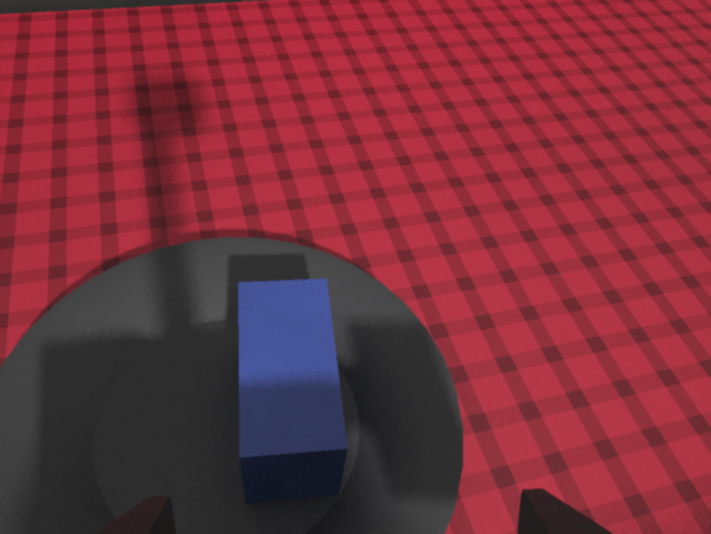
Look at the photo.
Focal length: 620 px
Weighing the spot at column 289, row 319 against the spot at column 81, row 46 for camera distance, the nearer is the spot at column 289, row 319.
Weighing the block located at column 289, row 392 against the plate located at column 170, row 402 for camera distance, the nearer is the block.
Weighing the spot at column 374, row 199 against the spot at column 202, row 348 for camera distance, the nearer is the spot at column 202, row 348.
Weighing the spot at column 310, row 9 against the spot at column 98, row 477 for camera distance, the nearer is the spot at column 98, row 477.
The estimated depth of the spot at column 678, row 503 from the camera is 23.2 cm.
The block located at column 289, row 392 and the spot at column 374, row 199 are 15.0 cm apart.
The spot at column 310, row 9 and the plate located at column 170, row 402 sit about 32.0 cm from each other.
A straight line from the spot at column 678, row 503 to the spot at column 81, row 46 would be 40.4 cm long.
